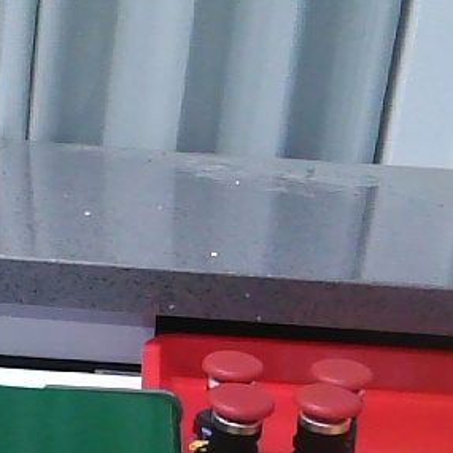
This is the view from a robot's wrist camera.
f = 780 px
Compute the depth of the red button near (245, 404) in camera coordinates. Measure in inches. Round it. Just the number.
=> 17
Does a 0.9 inches opening suffice to grasp the red button near (245, 404) across its width? (Y/N)
=> N.
